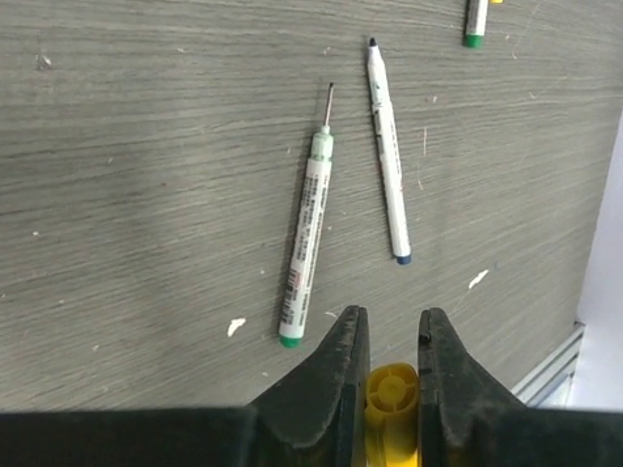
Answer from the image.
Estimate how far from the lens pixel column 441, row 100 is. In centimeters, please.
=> 32.6 centimeters
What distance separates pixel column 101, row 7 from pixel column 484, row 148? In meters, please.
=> 0.267 meters
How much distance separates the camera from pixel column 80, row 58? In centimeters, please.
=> 18.6 centimeters
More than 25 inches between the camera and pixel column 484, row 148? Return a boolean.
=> False
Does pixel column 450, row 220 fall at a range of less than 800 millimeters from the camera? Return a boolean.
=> True
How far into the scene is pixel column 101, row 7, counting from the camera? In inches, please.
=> 7.3 inches
